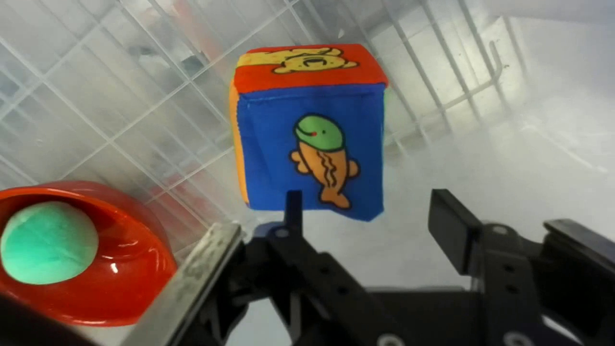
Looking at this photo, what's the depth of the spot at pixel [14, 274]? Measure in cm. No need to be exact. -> 28cm
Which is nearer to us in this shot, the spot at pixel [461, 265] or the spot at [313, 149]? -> The spot at pixel [461, 265]
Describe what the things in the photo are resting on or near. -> They are on or beside a white wire rack above a pale, smooth surface.
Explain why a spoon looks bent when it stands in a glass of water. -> Light changes direction as it passes between water and air, which is called refraction.
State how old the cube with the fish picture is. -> The photo can't show how old the cube is.
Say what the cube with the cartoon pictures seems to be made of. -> Soft fabric
